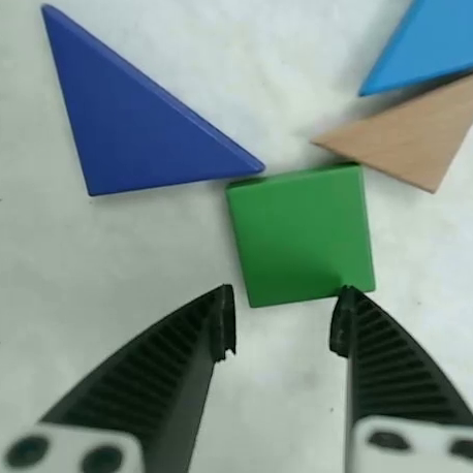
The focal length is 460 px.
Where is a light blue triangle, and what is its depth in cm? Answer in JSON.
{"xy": [455, 29], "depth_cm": 10.3}
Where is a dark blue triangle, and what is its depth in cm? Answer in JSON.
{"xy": [130, 127], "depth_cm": 11.7}
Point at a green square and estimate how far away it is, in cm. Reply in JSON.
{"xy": [300, 230], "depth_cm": 12.2}
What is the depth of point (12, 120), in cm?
12.7
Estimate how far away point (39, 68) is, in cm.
12.2
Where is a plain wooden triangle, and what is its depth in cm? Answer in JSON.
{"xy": [419, 132], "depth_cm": 11.2}
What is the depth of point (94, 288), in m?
0.141
